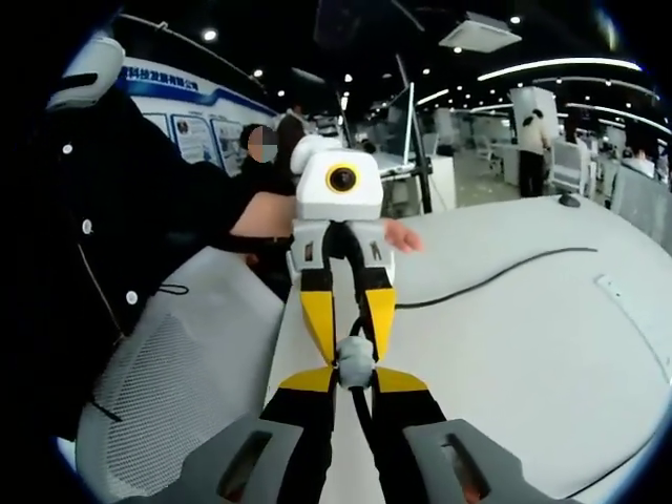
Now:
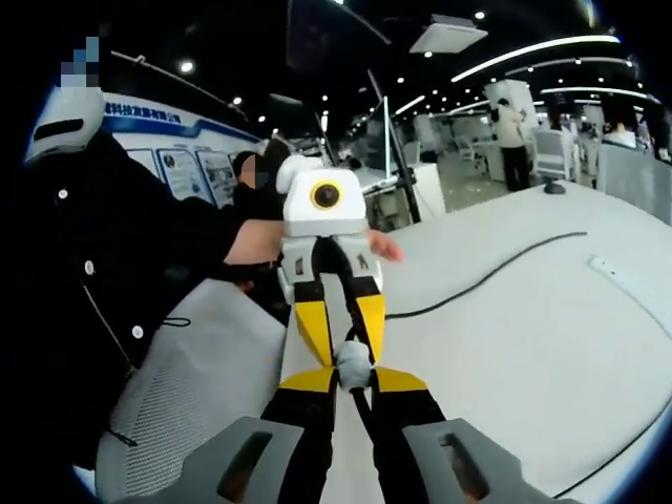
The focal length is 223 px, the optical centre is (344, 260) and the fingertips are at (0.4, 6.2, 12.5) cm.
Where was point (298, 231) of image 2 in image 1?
[311, 213]
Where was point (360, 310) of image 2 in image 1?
[369, 303]
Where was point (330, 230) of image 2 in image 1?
[344, 215]
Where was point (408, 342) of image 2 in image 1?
[414, 334]
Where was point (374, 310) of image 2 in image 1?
[383, 304]
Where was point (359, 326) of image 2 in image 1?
[366, 318]
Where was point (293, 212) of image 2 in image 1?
[306, 193]
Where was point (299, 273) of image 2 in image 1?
[308, 259]
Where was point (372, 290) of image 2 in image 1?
[383, 283]
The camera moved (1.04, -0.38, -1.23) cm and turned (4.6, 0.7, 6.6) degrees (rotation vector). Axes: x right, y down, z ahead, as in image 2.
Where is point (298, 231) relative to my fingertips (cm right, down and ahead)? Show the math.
Same point in image 1: (311, 213)
Lens distortion: small
Without the rotation = (311, 213) rotated by (-4.6, -0.7, -6.6) degrees = (305, 236)
Shift in x = 305 - 298 = 7 px, too small to triangulate
Estimated depth ≈ 18.9 cm
Right of the camera = (x - centre x) × depth / focal length = (298 - 344) × 18.9 / 223 = -3.9 cm
Down from the camera = (y - centre y) × depth / focal length = (231 - 260) × 18.9 / 223 = -2.5 cm
Offset = (right, down, depth) - fingertips = (-3.9, -2.5, 18.9) - (0.4, 6.2, 12.5) = (-4.3, -8.7, 6.4) cm
Between the fingers? no
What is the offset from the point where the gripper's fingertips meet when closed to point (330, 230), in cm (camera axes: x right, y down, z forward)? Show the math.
Same point in image 1: (344, 215)
Lens distortion: small
Without the rotation = (344, 215) rotated by (-4.6, -0.7, -6.6) degrees = (337, 234)
Shift in x = 337 - 330 = 7 px, too small to triangulate
Estimated depth ≈ 19.4 cm
Right of the camera = (x - centre x) × depth / focal length = (330 - 344) × 19.4 / 223 = -1.2 cm
Down from the camera = (y - centre y) × depth / focal length = (230 - 260) × 19.4 / 223 = -2.6 cm
Offset = (right, down, depth) - fingertips = (-1.2, -2.6, 19.4) - (0.4, 6.2, 12.5) = (-1.6, -8.8, 6.9) cm
Between the fingers? no
